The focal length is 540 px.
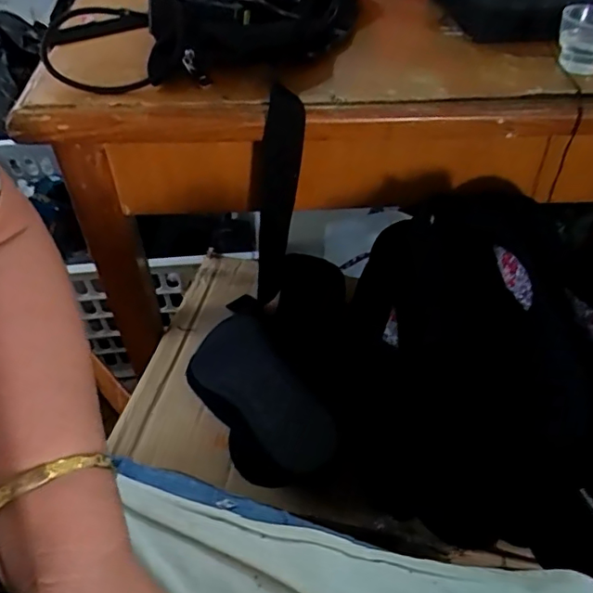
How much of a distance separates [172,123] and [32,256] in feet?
0.59

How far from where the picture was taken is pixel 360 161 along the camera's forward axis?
18.52 inches

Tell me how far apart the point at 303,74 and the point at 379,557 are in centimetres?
36.9

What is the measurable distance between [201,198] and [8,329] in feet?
0.87

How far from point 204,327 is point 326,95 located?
30.7 cm

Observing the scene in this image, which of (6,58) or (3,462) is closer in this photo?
(3,462)

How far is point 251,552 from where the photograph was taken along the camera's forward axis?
326mm

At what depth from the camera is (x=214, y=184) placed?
48.8 cm

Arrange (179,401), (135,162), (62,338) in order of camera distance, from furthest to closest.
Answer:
(179,401)
(135,162)
(62,338)

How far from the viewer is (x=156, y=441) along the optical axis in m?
0.56

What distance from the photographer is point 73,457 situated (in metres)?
0.26

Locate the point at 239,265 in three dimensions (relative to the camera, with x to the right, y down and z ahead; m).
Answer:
(-0.074, -0.040, 0.706)

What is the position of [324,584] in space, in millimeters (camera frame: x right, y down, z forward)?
(16, 165, 308)

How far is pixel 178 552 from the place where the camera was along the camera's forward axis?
0.33m

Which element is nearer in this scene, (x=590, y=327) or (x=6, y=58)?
(x=590, y=327)

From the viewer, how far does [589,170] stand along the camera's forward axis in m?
0.51

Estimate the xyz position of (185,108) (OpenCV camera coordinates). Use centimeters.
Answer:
(-8.7, -14.8, 42.6)

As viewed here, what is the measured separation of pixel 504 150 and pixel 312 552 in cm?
36.6

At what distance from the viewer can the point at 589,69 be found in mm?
485

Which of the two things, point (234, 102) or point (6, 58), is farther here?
point (6, 58)

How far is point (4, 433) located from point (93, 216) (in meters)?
0.30

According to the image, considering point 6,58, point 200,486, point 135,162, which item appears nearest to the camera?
point 200,486

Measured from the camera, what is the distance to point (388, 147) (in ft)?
1.51
